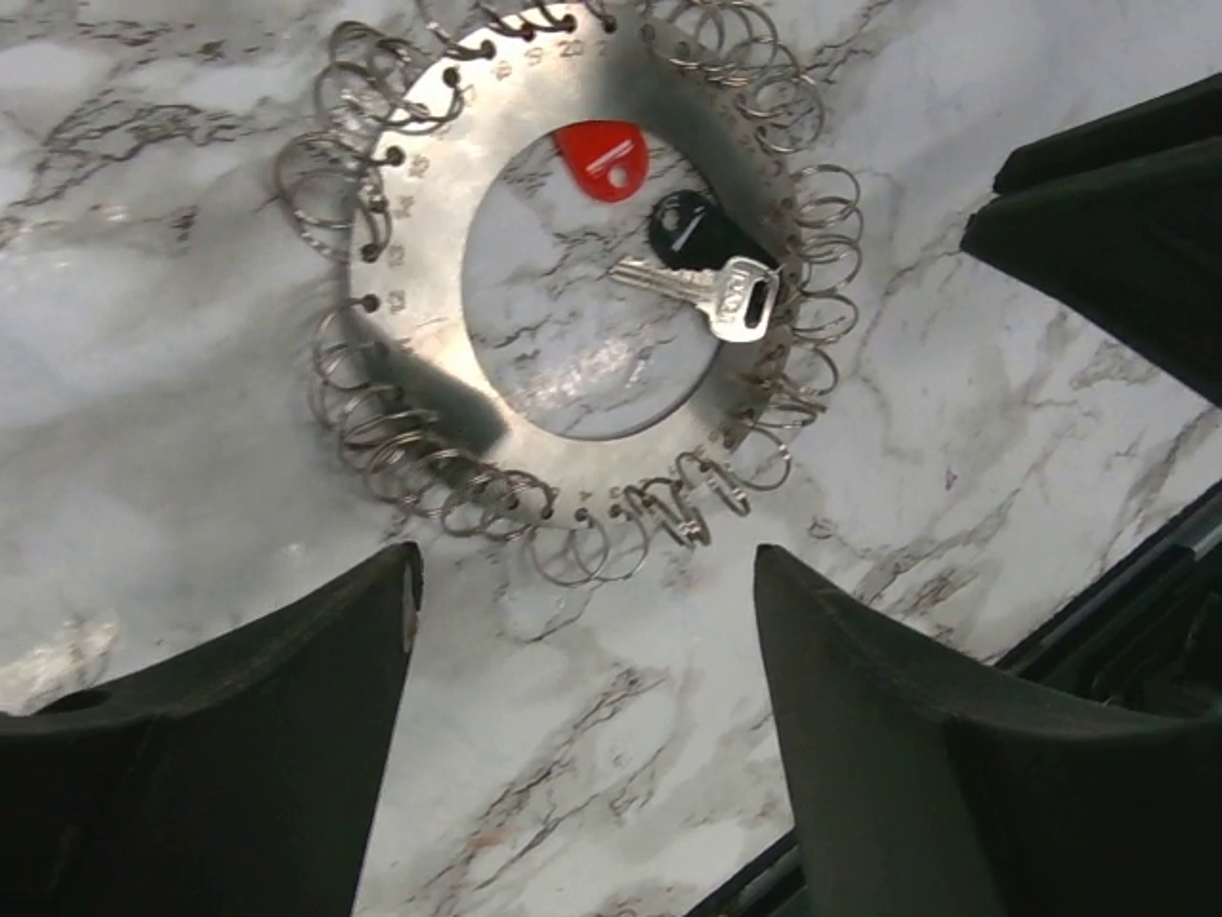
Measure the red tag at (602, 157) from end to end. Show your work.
True size ≈ 1.9 cm
Edges: (602, 123), (602, 199)
Size in pixels = 199 - 123 = 76 px
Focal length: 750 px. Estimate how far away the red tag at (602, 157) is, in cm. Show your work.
Distance = focal length · true size / size in pixels = 750 · 1.9 / 76 = 18.8 cm
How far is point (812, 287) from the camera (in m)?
0.246
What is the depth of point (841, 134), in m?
0.237
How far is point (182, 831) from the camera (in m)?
0.069
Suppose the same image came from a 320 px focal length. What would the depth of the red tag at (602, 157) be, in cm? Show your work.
Distance = focal length · true size / size in pixels = 320 · 1.9 / 76 = 8.0 cm
